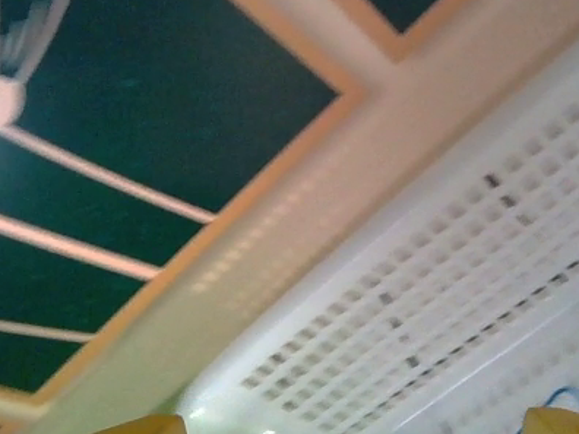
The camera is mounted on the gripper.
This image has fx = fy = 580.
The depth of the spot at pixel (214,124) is 12 inches.
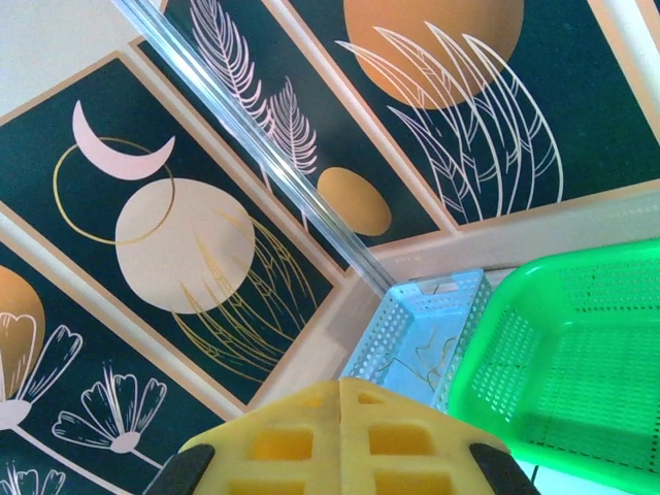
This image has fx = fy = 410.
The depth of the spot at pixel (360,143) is 28 inches.
